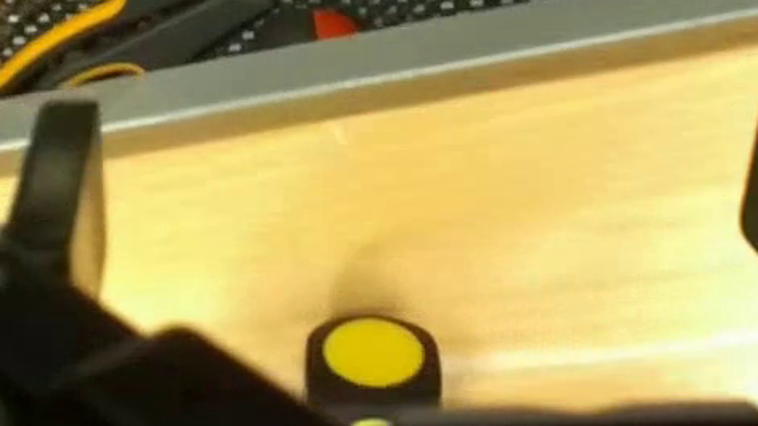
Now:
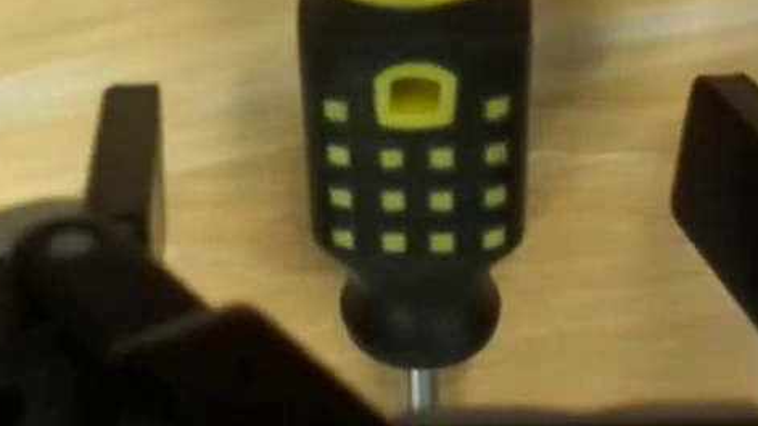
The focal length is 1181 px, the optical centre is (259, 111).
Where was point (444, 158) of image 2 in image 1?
out of view
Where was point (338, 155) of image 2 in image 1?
out of view
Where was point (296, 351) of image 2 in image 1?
on the gripper
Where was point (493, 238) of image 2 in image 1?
out of view
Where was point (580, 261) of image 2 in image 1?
out of view
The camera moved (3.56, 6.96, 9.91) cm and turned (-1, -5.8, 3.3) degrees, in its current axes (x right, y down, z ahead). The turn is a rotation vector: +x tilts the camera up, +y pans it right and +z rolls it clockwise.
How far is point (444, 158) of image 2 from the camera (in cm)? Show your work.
Match in image 1: out of view, so can't triangulate
Depth by eye: about 16.7 cm
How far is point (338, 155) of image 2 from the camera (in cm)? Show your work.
Match in image 1: out of view, so can't triangulate
Depth by eye: about 17.0 cm
